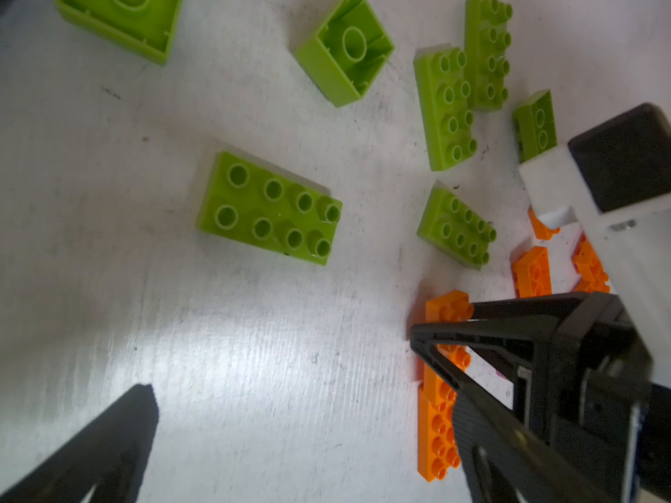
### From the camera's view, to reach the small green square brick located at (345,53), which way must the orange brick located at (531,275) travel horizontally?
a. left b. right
a

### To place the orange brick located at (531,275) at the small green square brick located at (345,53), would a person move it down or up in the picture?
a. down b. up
b

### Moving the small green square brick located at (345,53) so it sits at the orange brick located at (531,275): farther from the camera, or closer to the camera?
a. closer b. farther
b

